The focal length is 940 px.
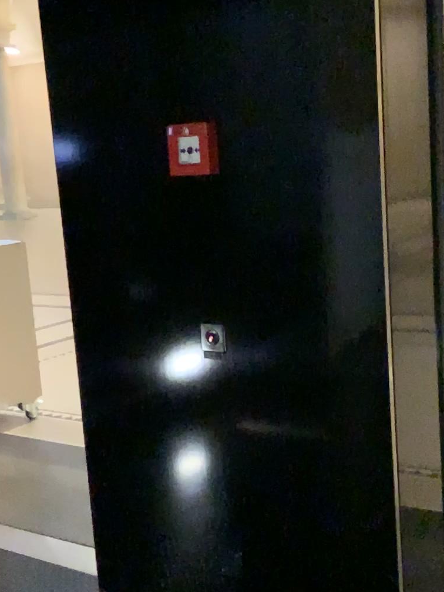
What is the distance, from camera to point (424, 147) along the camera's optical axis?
237 cm

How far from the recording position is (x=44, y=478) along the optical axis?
436 centimetres

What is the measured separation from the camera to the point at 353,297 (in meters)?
2.28

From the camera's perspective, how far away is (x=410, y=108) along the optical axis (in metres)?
2.31

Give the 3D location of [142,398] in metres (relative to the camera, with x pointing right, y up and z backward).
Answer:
(-0.23, -0.30, -2.74)

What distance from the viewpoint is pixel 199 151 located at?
8.02ft

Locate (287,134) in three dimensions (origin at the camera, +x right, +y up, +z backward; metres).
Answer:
(0.16, 0.40, -2.30)

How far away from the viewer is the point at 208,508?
105 inches

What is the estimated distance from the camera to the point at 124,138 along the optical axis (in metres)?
2.60

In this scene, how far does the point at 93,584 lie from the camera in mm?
3167

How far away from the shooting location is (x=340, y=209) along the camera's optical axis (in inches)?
88.5
